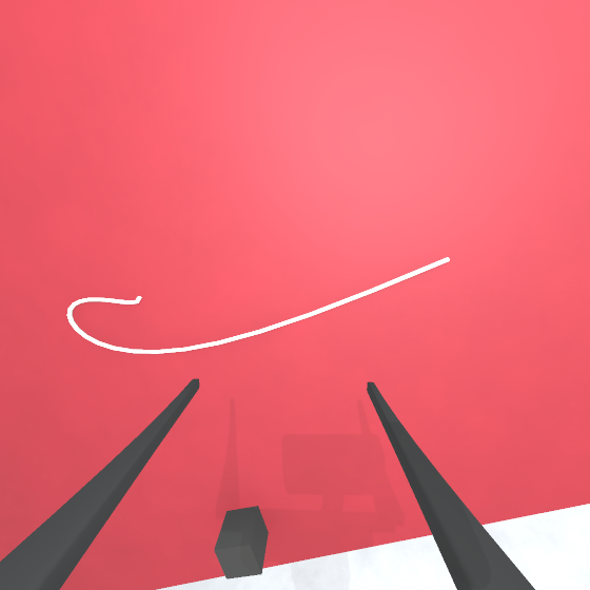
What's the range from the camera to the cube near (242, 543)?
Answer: 253 mm, roughly.
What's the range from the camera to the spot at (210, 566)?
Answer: 310 mm, roughly.
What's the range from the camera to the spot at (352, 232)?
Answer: 221 mm, roughly.
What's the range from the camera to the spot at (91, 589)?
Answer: 333 mm, roughly.
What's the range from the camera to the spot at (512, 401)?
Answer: 241 mm, roughly.
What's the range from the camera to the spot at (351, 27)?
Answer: 191 mm, roughly.
